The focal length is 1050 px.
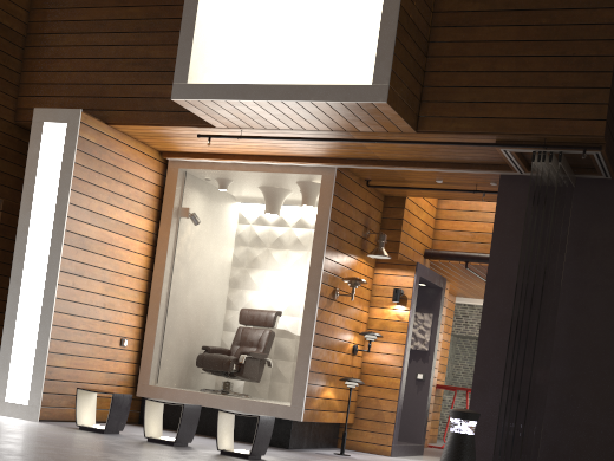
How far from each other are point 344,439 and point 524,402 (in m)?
2.62

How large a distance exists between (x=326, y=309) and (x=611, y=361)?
9.70 feet

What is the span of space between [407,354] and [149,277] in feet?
10.4

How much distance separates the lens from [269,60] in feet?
36.1

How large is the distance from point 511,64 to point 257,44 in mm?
2657

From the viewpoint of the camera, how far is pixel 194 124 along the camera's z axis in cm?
1041

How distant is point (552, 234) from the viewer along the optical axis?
9263 mm

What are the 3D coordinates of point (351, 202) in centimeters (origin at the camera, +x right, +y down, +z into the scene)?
(48, -29, 1168)

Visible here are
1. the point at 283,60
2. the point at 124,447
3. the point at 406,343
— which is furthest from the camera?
the point at 406,343

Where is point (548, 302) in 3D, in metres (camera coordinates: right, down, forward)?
(2.14, 0.64, 9.44)

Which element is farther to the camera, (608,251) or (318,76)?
(318,76)

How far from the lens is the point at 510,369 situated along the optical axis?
9.10 metres

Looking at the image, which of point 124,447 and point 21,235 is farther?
point 21,235

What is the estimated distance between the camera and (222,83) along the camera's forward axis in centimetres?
1006

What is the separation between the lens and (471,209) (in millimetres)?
13782

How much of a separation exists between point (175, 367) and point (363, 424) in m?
2.33

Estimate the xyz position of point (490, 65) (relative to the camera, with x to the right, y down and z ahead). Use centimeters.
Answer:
(158, -140, 943)

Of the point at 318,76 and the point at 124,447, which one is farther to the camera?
the point at 318,76

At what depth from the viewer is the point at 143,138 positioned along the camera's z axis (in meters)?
11.2

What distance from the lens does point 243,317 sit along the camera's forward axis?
12.7m

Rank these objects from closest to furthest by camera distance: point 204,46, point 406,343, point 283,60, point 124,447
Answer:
point 124,447
point 204,46
point 283,60
point 406,343

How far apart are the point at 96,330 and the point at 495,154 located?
437 centimetres

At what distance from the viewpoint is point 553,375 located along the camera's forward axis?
1011 centimetres
